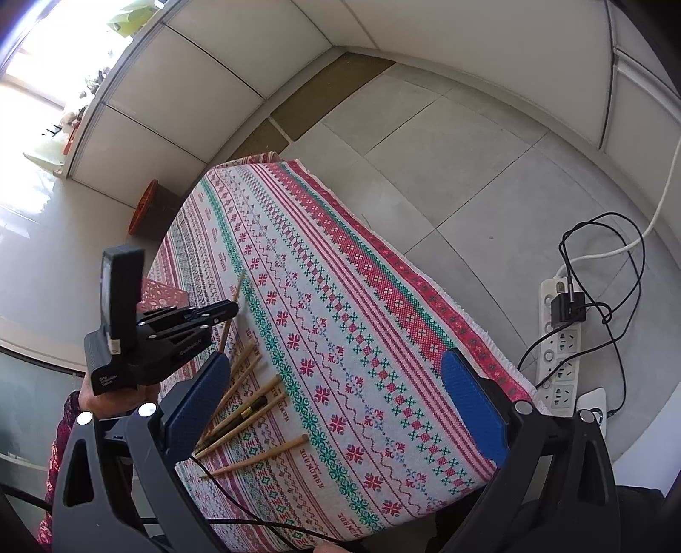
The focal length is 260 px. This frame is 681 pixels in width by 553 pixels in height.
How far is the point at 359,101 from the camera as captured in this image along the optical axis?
70.6 cm

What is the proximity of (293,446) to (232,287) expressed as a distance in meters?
0.204

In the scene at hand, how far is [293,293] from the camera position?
0.253 meters

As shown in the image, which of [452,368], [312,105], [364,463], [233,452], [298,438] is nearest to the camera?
[452,368]

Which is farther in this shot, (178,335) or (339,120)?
(339,120)

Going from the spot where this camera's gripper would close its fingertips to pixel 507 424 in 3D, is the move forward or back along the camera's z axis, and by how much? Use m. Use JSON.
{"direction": "back", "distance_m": 0.072}

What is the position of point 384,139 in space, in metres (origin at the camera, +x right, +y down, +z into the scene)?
(0.124, -0.364, 0.600)

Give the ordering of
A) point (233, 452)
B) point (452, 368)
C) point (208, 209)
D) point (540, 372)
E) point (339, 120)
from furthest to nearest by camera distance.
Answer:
point (339, 120), point (208, 209), point (540, 372), point (233, 452), point (452, 368)

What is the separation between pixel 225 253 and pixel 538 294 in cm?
48.9

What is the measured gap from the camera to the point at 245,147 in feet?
3.443

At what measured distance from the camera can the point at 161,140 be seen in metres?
0.839

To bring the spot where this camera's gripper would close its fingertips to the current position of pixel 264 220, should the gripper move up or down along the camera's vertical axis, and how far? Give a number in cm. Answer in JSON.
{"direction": "up", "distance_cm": 11.3}

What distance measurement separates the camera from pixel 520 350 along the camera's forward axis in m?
0.330

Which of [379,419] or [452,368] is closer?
[452,368]

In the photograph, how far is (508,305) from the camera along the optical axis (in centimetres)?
35.9

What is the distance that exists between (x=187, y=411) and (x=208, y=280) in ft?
1.074

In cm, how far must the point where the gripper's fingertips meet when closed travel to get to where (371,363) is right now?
6.8

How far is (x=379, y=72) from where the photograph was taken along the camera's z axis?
707mm

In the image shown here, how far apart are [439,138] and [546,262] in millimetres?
365

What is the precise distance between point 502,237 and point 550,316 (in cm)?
16.6

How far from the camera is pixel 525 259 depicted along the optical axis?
0.357 meters

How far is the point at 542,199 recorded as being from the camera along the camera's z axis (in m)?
0.354

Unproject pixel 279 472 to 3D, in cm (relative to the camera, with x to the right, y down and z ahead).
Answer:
(-5.5, 18.6, 20.1)

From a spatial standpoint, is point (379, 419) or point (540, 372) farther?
point (540, 372)

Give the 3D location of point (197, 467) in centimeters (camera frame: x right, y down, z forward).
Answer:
(-20.6, 27.6, 27.4)

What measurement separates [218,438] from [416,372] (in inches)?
10.23

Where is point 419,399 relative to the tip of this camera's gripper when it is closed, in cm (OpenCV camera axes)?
(5.6, 4.4, 3.0)
